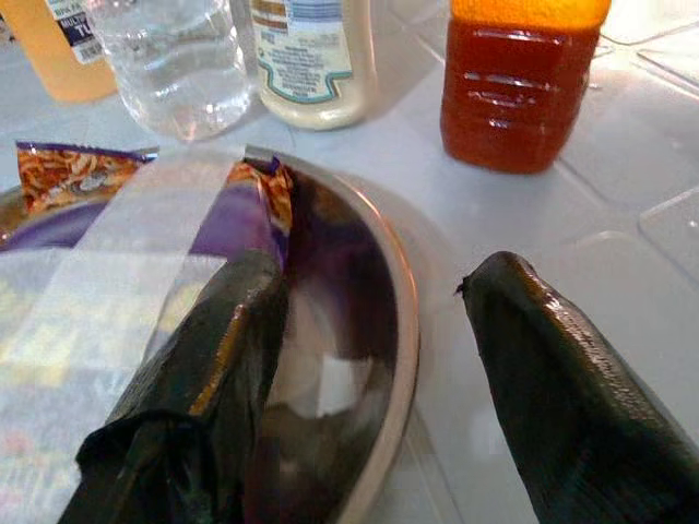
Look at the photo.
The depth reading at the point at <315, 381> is 5.2 in.
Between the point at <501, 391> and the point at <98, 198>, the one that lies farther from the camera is the point at <98, 198>.
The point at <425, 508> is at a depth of 4.2 in.
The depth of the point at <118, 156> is 6.2 in.
